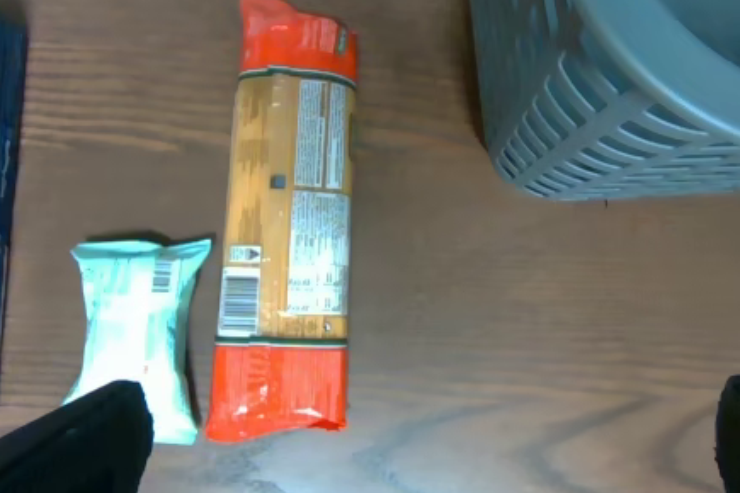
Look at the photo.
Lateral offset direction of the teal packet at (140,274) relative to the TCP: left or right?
left
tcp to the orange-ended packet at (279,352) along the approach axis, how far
0.203 m
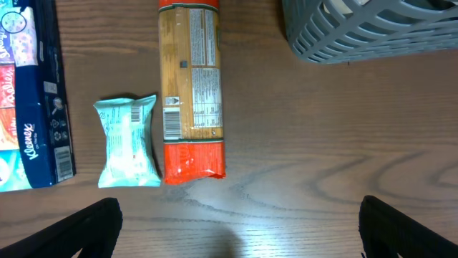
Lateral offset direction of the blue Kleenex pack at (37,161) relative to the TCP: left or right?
left
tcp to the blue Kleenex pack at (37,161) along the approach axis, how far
0.172 m
